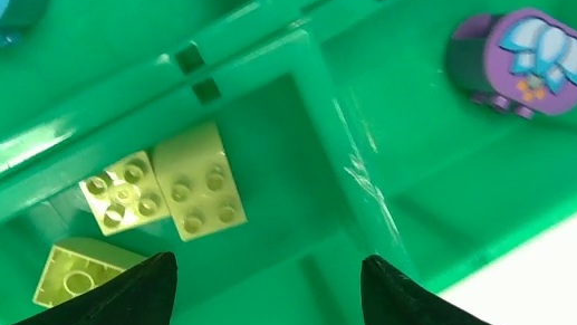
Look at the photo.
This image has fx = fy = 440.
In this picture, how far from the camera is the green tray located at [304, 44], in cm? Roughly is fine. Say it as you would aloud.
Twelve centimetres.
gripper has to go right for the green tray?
Yes.
